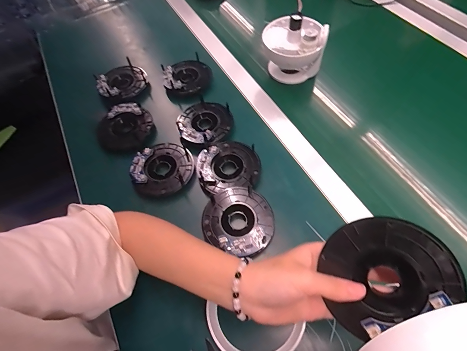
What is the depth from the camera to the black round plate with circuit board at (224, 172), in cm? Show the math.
Edge pixels: (195, 168), (261, 168)
Actual span across the line of sight ~ 10.7 cm
Apparent span = 261 - 195 = 66 px
Focal length ~ 270 px
Distance = focal length * actual span / apparent span = 270 * 10.7 / 66 = 43.8 cm
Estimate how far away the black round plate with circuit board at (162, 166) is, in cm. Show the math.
Edge pixels: (129, 169), (194, 169)
Actual span across the line of sight ~ 10.6 cm
Apparent span = 194 - 129 = 65 px
Distance = focal length * actual span / apparent span = 270 * 10.6 / 65 = 44.0 cm
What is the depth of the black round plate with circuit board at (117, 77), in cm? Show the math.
Edge pixels: (99, 94), (143, 70)
Actual span across the line of sight ~ 10.4 cm
Apparent span = sqrt((143 - 99)**2 + (94 - 70)**2) = 50 px
Distance = focal length * actual span / apparent span = 270 * 10.4 / 50 = 56.2 cm
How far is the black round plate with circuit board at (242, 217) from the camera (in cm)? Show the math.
Edge pixels: (201, 222), (274, 222)
Actual span across the line of sight ~ 10.7 cm
Apparent span = 274 - 201 = 73 px
Distance = focal length * actual span / apparent span = 270 * 10.7 / 73 = 39.6 cm
